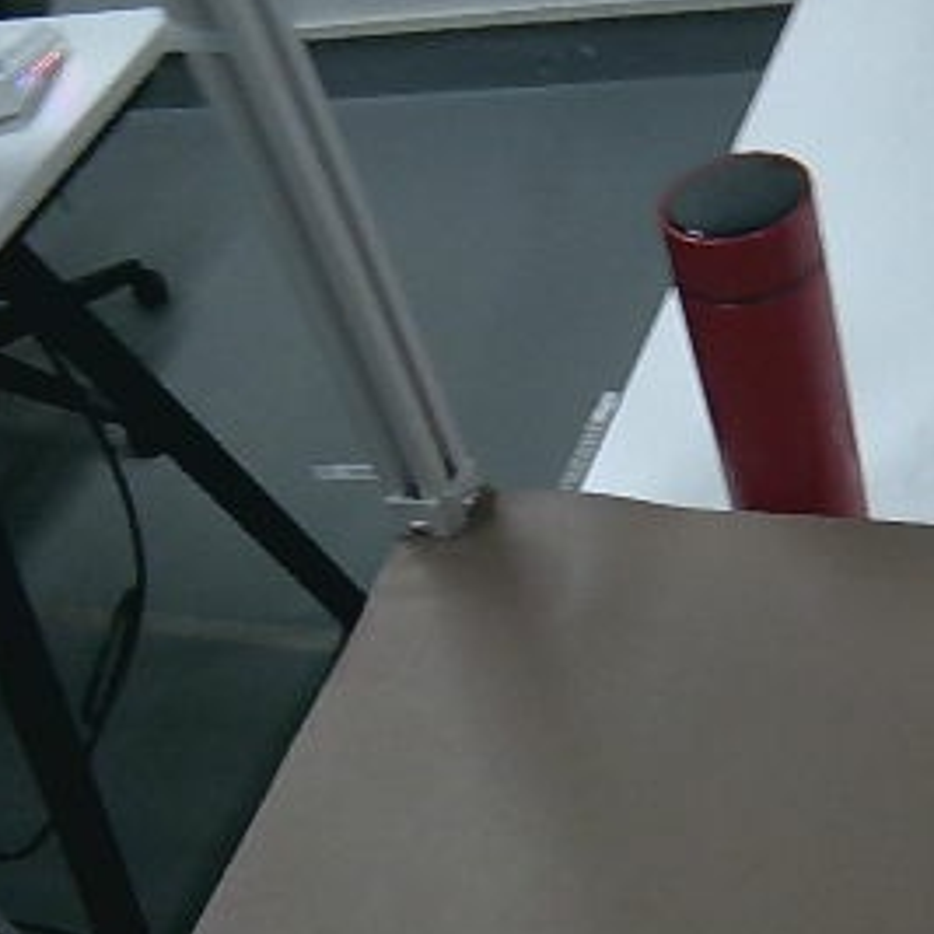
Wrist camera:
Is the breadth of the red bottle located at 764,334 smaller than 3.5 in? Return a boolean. True
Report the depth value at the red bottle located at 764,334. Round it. I'd say 65 cm.
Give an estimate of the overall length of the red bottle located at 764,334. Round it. It's 16 cm long.
